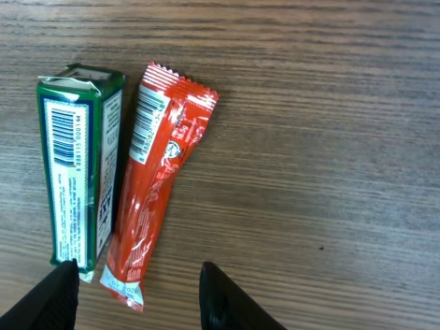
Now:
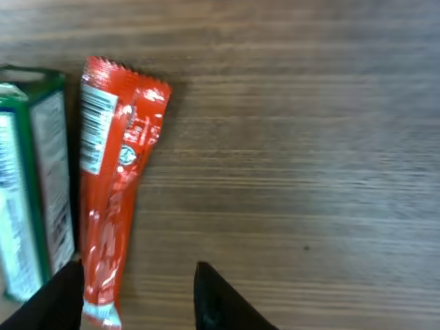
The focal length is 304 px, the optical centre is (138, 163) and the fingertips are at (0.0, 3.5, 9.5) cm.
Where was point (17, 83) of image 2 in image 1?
[91, 80]
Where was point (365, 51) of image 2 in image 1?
[391, 76]
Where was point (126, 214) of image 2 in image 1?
[161, 202]
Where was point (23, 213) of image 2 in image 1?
[82, 190]
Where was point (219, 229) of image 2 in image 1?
[243, 224]
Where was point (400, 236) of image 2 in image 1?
[409, 246]
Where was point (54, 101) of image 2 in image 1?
[116, 98]
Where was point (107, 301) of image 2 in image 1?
[134, 280]
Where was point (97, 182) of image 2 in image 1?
[143, 171]
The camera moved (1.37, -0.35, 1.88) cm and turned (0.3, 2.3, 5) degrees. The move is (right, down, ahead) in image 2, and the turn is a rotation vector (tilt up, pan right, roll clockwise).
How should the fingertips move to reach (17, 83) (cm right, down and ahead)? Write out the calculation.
Match in image 1: (91, 80)
Lens distortion: small
Corrected for the turn = (91, 80) rotated by (-0.3, -2.3, -5) degrees = (71, 86)
Shift in x = 71 − 17 = 54 px
Pixels from centre = 71 − 138 = -67 px
Depth = (focal length × move right − pixels from centre × move ahead) ÷ shift = (304 × 1.37 − (-67) × 1.88) ÷ 54 = (416.48 − (-125.96)) ÷ 54 = 542.44 ÷ 54 = 10.0 cm
Right of the camera = (x − centre x) × depth ÷ focal length = (17 − 138) × 10.0 ÷ 304 = -4.0 cm
Down from the camera = (y − centre y) × depth ÷ focal length = (83 − 163) × 10.0 ÷ 304 = -2.6 cm
Offset = (right, down, depth) − fingertips = (-4.0, -2.6, 10.0) − (0.0, 3.5, 9.5) = (-4.0, -6.1, 0.5) cm
If I closed now, would that point be between the fingertips? no
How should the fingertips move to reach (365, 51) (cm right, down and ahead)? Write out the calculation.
Match in image 1: (391, 76)
Lens distortion: small, but the point shifts too little to triangulate reliably
Depth ≈ 10.4 cm
Right of the camera ≈ 7.9 cm
Down from the camera ≈ -3.9 cm
Offset = (right, down, depth) − fingertips = (7.9, -3.9, 10.4) − (0.0, 3.5, 9.5) = (7.9, -7.4, 0.9) cm
If I closed now, would that point be between the fingertips? no
